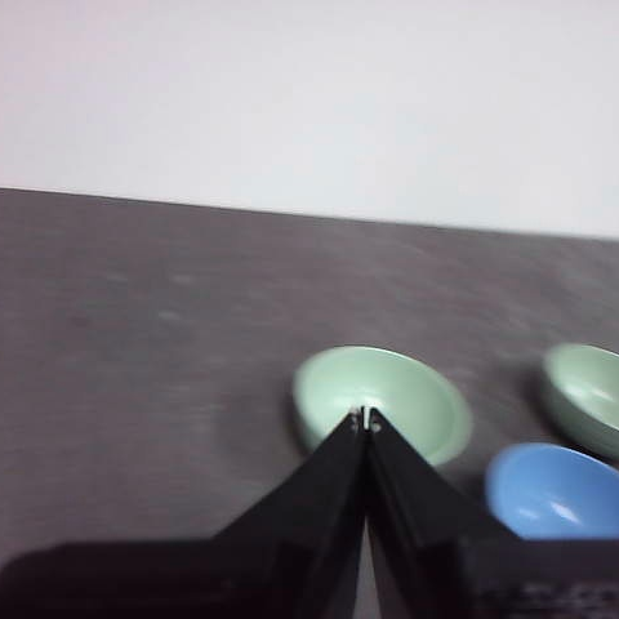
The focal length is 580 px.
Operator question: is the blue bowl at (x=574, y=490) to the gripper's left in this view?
no

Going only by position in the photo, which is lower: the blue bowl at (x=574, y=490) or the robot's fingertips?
In the photo, the blue bowl at (x=574, y=490) appears lower than the robot's fingertips.

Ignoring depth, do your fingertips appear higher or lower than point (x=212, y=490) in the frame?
The fingertips are higher in the frame.

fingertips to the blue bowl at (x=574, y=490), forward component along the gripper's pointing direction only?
I'd say 28.2 cm.

